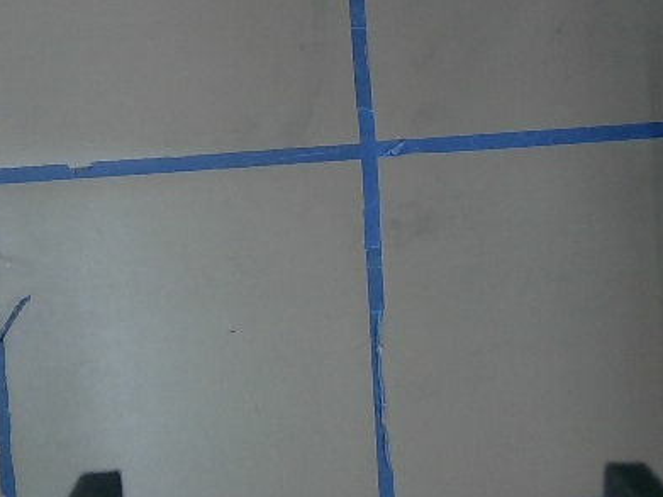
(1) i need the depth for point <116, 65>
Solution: 48.5 centimeters.
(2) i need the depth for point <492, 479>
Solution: 52.6 centimeters.
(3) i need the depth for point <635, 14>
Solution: 49.0 centimeters.
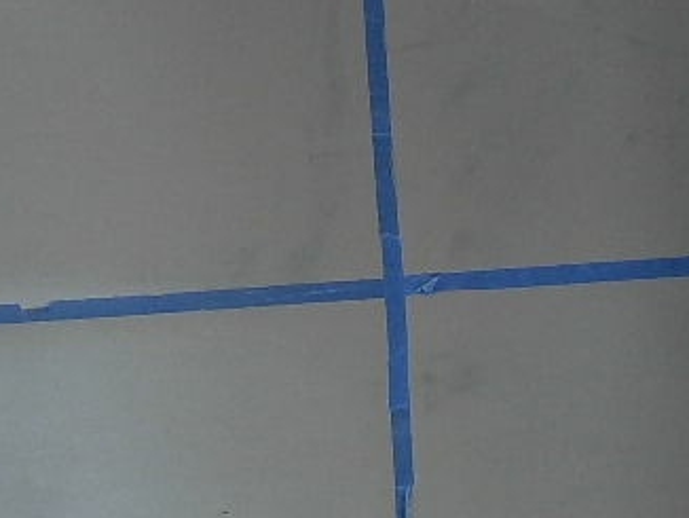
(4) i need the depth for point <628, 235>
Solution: 50.4 centimeters.
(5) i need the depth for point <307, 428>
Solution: 49.7 centimeters.
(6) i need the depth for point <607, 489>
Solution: 50.0 centimeters.
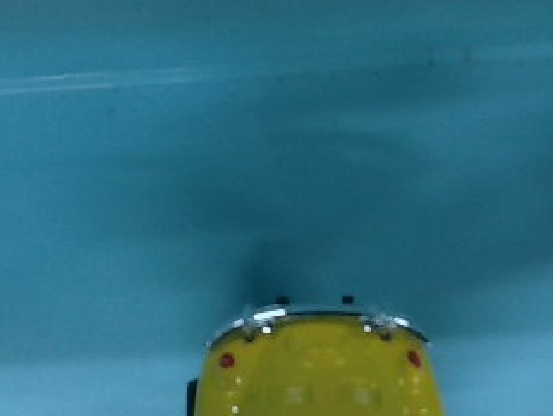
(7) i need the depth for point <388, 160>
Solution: 17.1 centimeters.
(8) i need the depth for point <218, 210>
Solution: 17.3 centimeters.
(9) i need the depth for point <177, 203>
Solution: 17.2 centimeters.
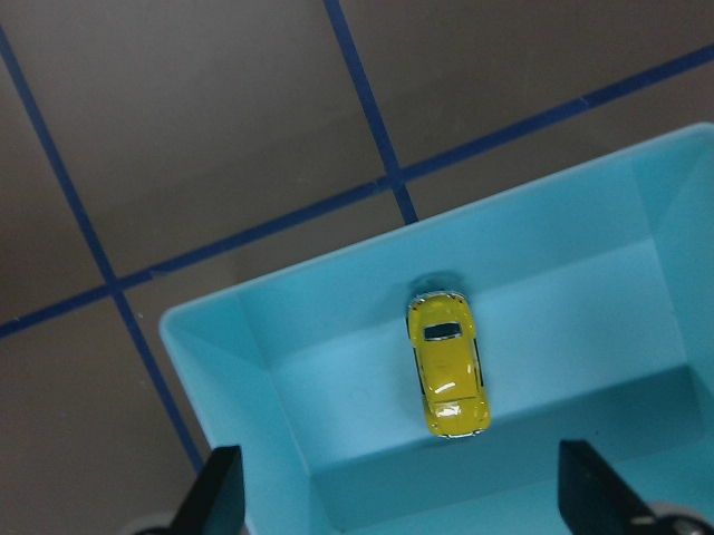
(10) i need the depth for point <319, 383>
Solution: 40.2 centimeters.
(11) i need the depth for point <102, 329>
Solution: 42.1 centimeters.
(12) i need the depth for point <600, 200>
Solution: 35.1 centimeters.
